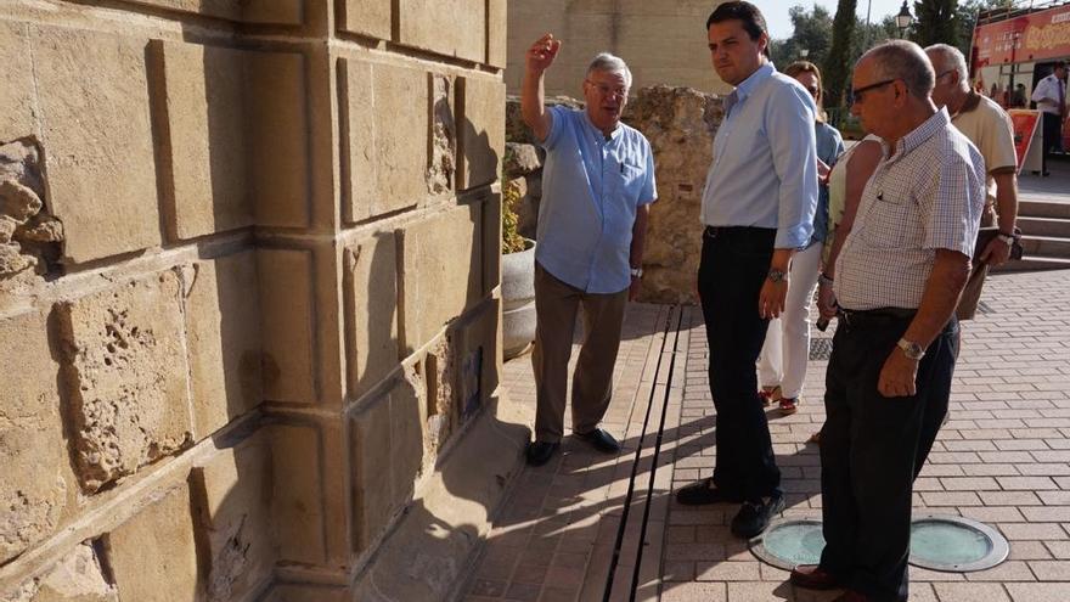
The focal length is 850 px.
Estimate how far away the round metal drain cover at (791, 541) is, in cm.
361.3
